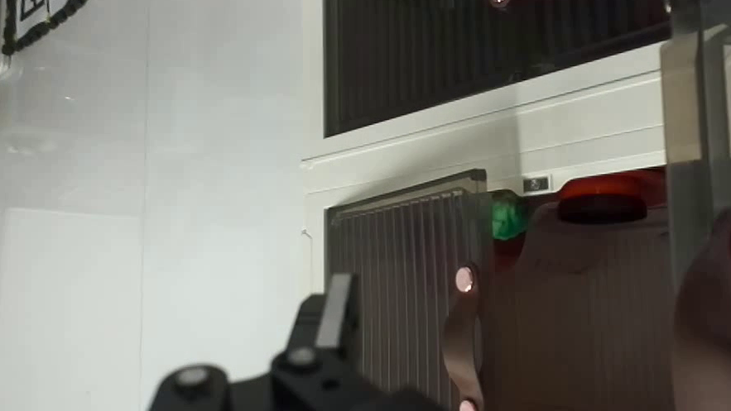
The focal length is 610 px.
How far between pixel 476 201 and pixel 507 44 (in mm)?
101

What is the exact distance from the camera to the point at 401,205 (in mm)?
450

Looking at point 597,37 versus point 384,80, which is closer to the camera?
point 597,37

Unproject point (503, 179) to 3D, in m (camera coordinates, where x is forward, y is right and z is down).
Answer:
(0.369, 0.085, -0.016)

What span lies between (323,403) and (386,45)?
38.7 centimetres

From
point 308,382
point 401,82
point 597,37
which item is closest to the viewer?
point 308,382

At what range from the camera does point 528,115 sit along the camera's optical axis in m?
0.351

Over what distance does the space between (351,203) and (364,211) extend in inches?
0.53

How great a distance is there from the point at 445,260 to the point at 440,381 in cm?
8.4

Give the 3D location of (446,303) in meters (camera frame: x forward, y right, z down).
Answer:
(0.414, 0.056, 0.068)

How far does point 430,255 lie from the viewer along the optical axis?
1.401 feet

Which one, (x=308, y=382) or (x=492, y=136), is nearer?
(x=308, y=382)

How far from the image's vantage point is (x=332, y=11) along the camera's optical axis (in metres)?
0.505

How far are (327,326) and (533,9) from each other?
301mm

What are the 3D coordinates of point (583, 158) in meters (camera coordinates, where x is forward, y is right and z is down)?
(0.323, 0.118, -0.026)

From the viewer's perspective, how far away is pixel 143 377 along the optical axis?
126.6cm

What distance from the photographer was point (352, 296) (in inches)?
5.63

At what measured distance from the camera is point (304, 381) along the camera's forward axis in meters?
0.108

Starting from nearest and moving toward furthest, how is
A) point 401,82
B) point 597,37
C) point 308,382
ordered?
point 308,382
point 597,37
point 401,82

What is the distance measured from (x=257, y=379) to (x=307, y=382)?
0.048 feet

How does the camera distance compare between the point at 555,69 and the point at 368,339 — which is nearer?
the point at 555,69

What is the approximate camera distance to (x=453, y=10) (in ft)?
1.366

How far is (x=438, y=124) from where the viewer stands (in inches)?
15.87
